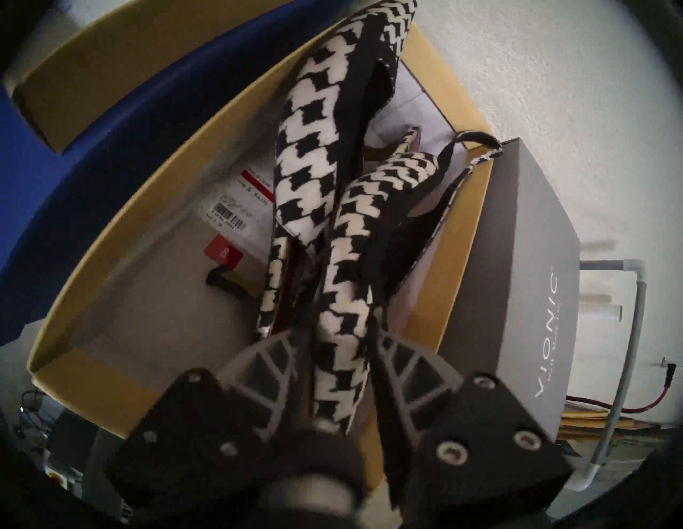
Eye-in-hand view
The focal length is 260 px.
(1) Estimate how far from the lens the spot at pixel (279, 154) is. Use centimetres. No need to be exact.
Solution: roughly 12 centimetres
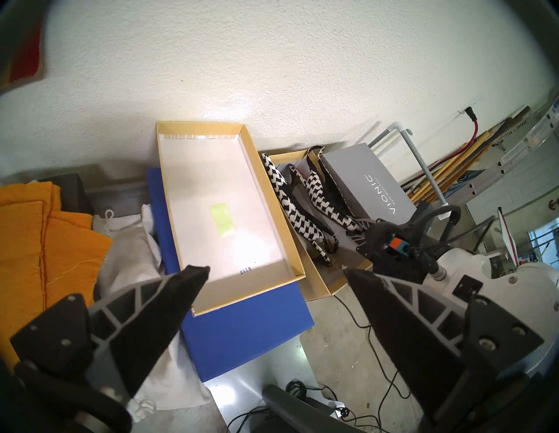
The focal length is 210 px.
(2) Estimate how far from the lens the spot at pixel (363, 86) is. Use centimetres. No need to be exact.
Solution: roughly 40 centimetres
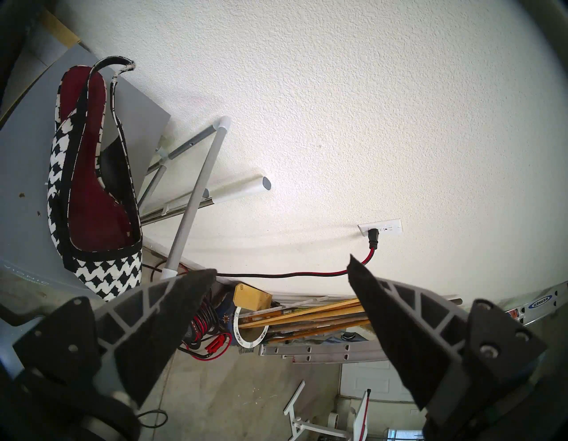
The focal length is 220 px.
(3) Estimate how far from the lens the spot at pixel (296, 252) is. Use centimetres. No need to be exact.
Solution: roughly 82 centimetres
